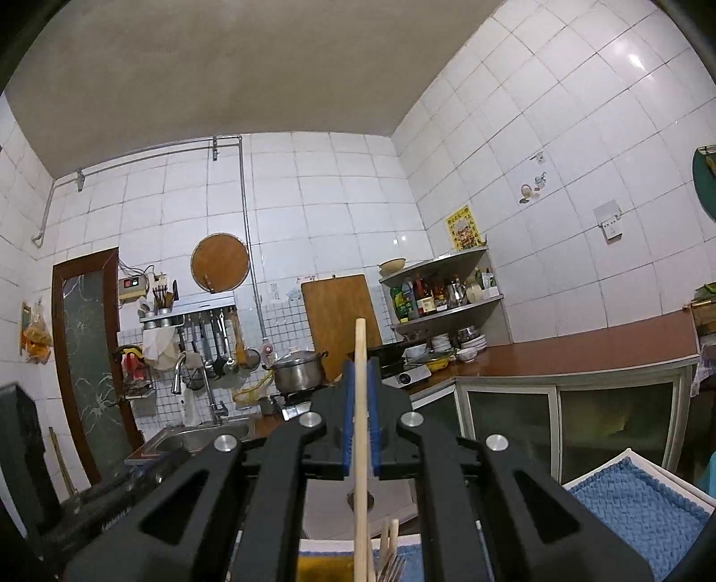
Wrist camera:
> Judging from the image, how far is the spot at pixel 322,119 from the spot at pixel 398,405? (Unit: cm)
231.5
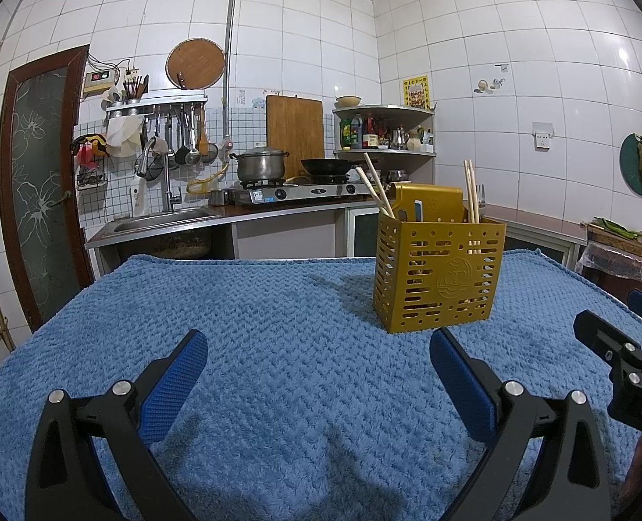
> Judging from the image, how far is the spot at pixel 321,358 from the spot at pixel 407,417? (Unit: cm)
10.8
